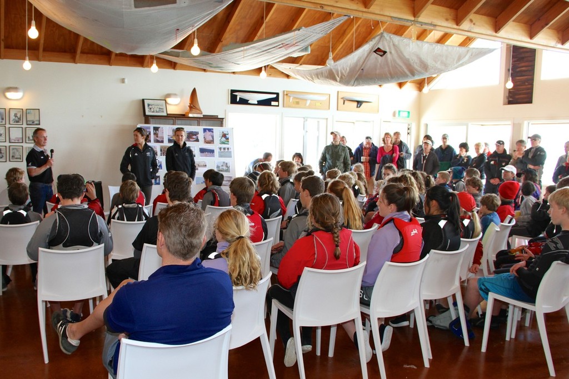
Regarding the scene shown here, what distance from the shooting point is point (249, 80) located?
33.8 feet

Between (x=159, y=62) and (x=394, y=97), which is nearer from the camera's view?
(x=159, y=62)

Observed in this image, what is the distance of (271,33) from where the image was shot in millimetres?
9125

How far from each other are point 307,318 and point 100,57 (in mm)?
8087

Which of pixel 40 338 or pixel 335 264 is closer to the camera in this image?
pixel 335 264

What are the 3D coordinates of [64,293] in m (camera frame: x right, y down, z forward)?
(-1.47, 0.70, 2.93)

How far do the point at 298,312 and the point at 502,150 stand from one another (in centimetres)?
759

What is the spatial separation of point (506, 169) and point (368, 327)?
4529 mm

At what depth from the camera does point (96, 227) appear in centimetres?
323

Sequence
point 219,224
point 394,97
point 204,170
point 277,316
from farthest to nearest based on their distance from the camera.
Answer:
point 394,97, point 204,170, point 277,316, point 219,224

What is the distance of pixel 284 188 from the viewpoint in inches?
222

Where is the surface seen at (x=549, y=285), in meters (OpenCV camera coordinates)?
(1.79, 0.65, 2.94)

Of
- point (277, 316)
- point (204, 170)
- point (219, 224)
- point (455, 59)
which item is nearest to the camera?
point (219, 224)

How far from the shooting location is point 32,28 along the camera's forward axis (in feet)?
17.2

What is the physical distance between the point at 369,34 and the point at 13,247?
868 centimetres

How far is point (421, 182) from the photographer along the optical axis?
16.4ft

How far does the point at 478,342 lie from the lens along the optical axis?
137 inches

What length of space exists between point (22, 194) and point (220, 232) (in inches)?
96.8

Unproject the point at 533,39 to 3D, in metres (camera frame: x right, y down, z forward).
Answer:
(4.36, -2.63, 7.66)

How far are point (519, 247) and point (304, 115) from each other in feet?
25.0

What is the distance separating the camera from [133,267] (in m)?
3.23

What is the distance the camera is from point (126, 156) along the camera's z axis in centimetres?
688

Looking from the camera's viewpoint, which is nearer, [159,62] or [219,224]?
[219,224]
